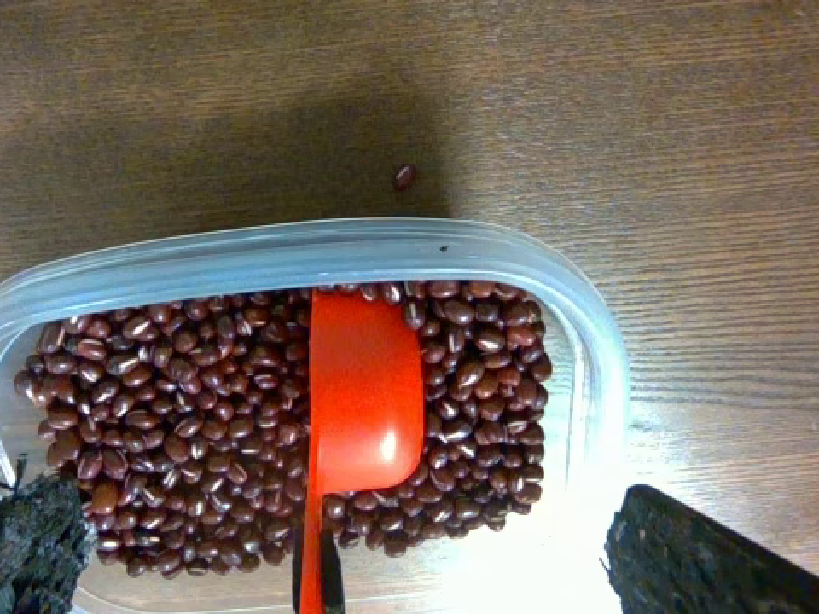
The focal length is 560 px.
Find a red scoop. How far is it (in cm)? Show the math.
Position in the image: (364, 410)
Edges: (309, 452), (422, 457)
Apparent size = sqrt((422 - 309)^2 + (457 - 452)^2) = 113 px
True size: about 3.0 cm
Distance from the camera = focal length * true size / apparent size = 560 * 3.0 / 113 = 14.9 cm
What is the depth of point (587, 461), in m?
0.136
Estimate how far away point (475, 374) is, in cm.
14.6
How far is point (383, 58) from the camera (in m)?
0.167
